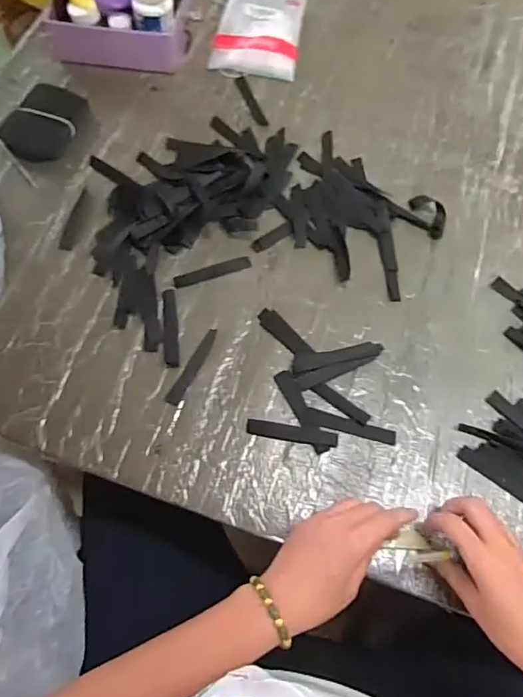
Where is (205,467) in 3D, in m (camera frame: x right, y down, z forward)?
(-0.055, 0.115, 0.517)

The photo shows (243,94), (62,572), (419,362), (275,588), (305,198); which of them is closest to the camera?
(275,588)

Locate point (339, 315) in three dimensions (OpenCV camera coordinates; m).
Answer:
(0.086, -0.037, 0.590)

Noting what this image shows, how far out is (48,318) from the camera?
0.578m

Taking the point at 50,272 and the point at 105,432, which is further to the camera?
the point at 50,272

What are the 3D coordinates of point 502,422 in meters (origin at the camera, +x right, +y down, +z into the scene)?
(0.245, 0.075, 0.543)

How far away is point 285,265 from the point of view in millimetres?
615

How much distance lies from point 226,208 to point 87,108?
0.250 m

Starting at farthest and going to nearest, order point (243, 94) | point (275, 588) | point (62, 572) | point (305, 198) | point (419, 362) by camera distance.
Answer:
point (243, 94), point (305, 198), point (419, 362), point (62, 572), point (275, 588)

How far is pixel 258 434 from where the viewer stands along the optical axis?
20.83 inches

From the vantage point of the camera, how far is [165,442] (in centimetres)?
52.4

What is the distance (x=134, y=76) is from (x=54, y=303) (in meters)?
0.364

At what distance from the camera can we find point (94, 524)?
639mm

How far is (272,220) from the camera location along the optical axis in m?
0.637

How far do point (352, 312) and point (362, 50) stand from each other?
432 mm

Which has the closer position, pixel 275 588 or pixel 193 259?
pixel 275 588

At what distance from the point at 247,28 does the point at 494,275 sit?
501 millimetres

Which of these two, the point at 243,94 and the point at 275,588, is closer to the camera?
the point at 275,588

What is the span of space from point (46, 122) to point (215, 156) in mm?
213

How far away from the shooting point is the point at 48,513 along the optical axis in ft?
1.744

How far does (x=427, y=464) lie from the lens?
0.525 metres

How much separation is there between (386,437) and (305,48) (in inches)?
22.74

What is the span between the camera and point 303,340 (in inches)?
22.62
